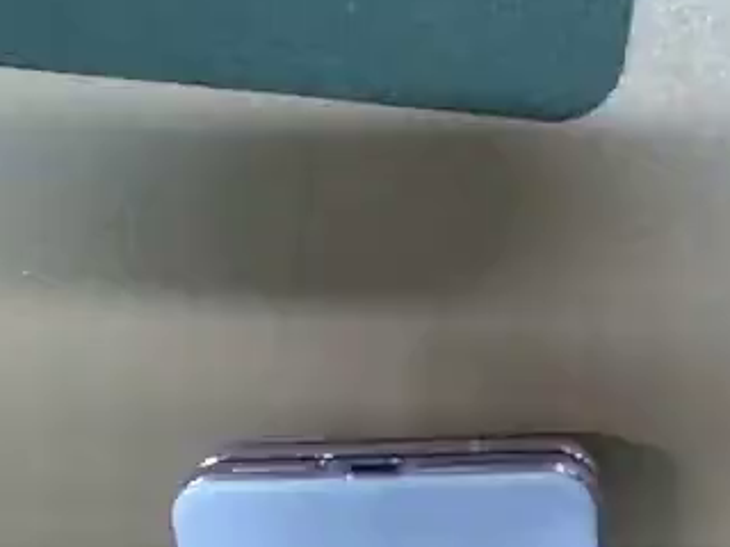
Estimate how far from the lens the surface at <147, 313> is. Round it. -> 0.16 m
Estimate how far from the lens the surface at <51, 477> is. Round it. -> 0.17 m
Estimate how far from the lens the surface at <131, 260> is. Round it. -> 0.16 m
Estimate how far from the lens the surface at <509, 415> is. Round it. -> 0.15 m
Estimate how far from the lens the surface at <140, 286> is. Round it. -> 0.16 m
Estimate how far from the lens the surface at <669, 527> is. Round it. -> 0.15 m
